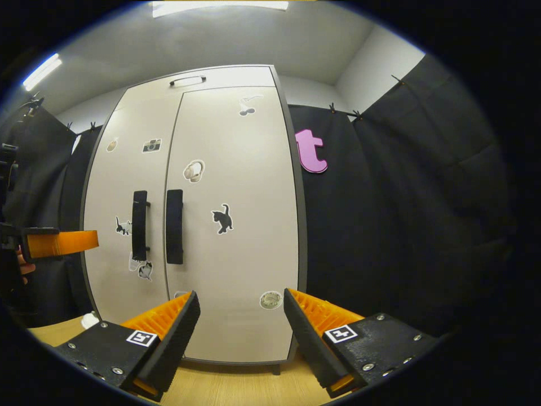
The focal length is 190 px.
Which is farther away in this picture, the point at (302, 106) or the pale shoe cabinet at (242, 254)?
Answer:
the point at (302, 106)
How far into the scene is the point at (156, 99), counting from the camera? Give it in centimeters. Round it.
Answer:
36 centimeters
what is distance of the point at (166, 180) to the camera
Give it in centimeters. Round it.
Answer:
31 centimeters
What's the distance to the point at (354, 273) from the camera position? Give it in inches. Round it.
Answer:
28 inches
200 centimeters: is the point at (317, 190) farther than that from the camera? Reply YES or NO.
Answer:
NO
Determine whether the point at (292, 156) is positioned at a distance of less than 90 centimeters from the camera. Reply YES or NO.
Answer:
YES
